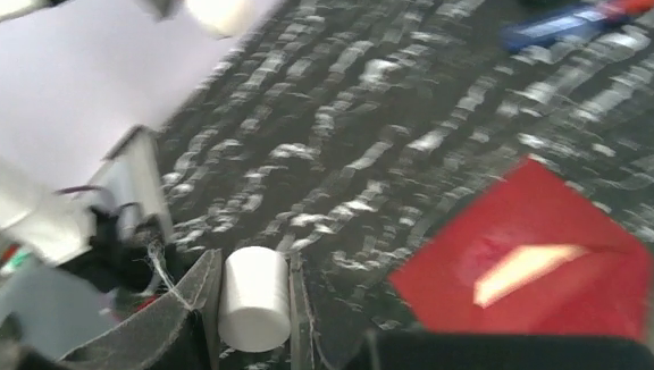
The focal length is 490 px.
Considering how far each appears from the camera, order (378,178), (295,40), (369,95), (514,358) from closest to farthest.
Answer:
(514,358) → (378,178) → (369,95) → (295,40)

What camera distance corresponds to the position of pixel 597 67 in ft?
1.45

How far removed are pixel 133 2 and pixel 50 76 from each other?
17.7cm

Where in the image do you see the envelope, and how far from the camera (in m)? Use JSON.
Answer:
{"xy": [573, 291], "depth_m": 0.382}

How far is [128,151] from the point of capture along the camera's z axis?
859mm

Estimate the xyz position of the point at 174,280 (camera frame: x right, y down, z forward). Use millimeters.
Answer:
(-206, 129, 642)

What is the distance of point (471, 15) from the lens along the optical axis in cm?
53.8

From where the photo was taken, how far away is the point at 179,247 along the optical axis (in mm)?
671

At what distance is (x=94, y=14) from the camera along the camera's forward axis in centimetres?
70.2

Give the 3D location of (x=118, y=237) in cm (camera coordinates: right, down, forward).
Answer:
(-26.8, 6.8, 60.9)

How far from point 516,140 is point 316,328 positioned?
16.25 inches

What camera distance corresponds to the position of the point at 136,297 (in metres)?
0.65

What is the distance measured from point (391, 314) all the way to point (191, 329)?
39.5cm

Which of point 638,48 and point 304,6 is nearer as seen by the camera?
point 638,48

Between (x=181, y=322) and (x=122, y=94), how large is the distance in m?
0.81

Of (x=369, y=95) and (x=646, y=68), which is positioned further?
(x=369, y=95)

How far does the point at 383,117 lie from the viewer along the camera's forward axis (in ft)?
1.81

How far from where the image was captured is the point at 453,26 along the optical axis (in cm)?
54.6
